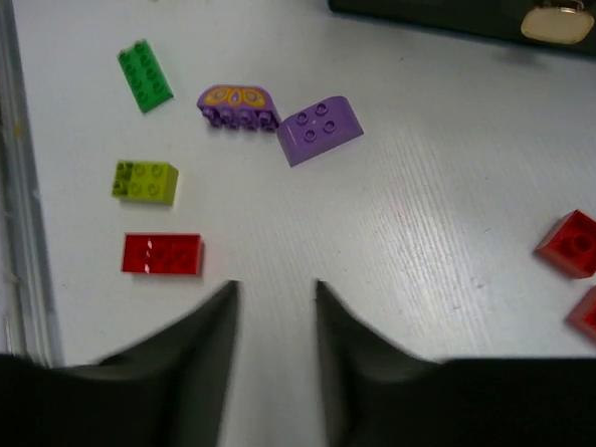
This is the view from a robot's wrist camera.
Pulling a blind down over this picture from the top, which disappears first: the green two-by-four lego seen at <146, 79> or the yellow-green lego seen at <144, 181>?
the green two-by-four lego

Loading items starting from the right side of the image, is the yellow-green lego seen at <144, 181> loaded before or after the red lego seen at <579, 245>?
after

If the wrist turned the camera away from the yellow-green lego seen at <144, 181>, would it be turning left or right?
right

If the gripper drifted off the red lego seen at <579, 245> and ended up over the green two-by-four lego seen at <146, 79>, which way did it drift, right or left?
left

